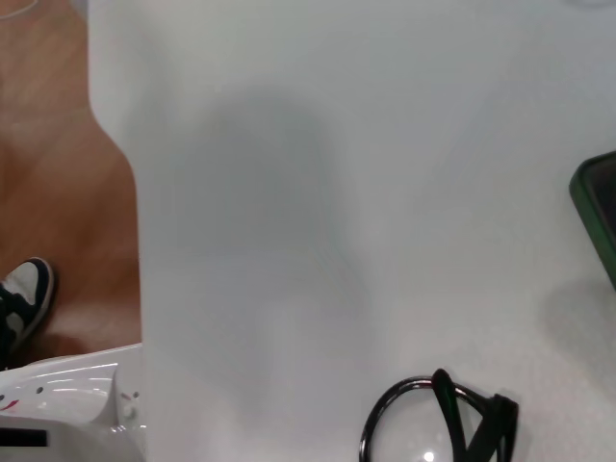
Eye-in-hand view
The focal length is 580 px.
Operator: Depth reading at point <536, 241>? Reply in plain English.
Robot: Point <536, 241> has a depth from the camera of 271 millimetres.
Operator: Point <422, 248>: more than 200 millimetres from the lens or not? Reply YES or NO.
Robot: YES
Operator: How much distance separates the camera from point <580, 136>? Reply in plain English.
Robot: By my estimate, point <580, 136> is 285 millimetres from the camera.
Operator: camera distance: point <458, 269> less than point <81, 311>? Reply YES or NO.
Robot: YES
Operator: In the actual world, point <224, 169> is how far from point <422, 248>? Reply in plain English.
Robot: A straight line from point <224, 169> to point <422, 248> would be 108 millimetres long.
